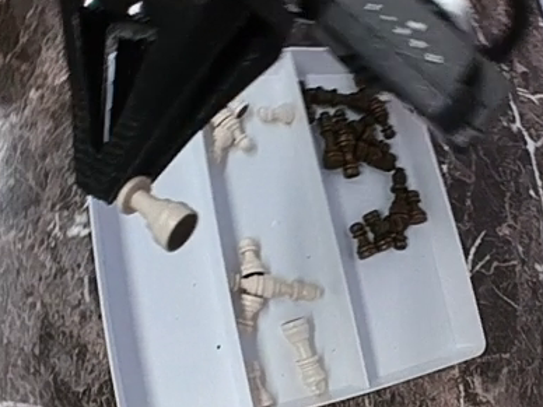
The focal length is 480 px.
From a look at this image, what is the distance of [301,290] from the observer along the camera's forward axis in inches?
13.12

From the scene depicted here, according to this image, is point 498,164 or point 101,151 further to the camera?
point 498,164

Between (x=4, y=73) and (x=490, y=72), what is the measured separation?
36.3 centimetres

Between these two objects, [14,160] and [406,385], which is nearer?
[14,160]

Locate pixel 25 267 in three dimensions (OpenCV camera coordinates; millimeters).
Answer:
(-169, 44, 300)

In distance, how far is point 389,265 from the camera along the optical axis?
0.367m

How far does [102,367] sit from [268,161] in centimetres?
19.4

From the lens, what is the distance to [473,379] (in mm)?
358

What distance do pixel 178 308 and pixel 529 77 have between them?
1.523ft

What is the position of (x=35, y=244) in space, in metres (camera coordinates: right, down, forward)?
(-0.164, 0.028, 0.307)

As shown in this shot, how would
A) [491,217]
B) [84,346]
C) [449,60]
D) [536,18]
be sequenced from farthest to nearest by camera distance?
[536,18], [491,217], [84,346], [449,60]

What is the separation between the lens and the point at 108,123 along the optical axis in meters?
0.157

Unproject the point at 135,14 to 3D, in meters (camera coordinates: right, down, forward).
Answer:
(-0.042, -0.058, 0.136)

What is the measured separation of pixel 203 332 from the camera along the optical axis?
0.316 m

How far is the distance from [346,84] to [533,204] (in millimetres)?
226

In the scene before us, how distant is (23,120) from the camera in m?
0.330

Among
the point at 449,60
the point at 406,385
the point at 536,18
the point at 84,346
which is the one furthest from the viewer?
the point at 536,18

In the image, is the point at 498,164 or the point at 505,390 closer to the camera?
the point at 505,390

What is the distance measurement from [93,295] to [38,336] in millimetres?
48

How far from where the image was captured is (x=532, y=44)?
0.522 m

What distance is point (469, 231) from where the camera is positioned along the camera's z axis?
15.82 inches

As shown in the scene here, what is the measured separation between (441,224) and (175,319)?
0.216 meters

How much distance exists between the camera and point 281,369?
0.320 metres
